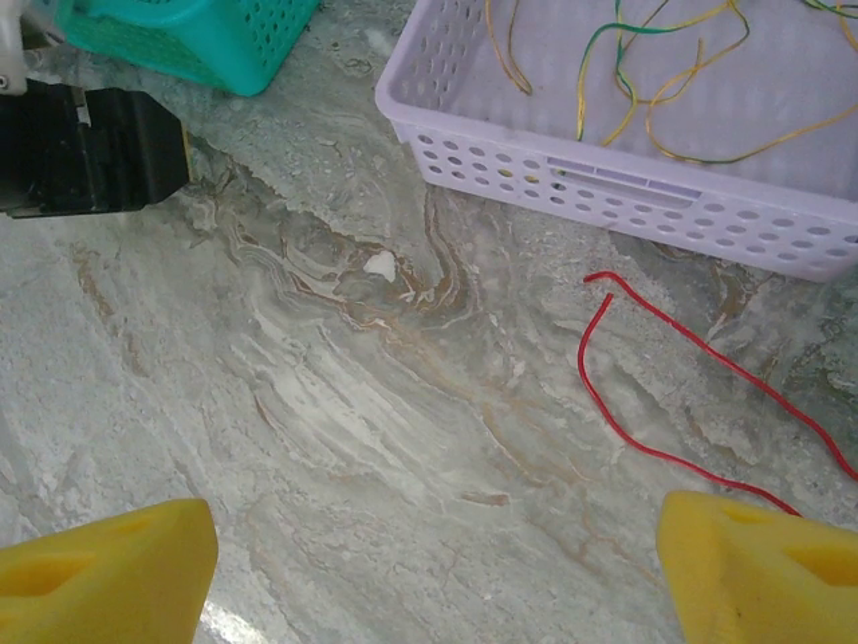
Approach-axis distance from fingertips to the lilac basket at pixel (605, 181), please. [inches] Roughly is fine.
Looks like 8 inches.
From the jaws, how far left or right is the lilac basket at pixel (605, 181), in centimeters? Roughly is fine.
Should be 9 centimeters right.
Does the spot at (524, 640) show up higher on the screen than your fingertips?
No.
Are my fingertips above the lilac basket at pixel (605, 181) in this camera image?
No.
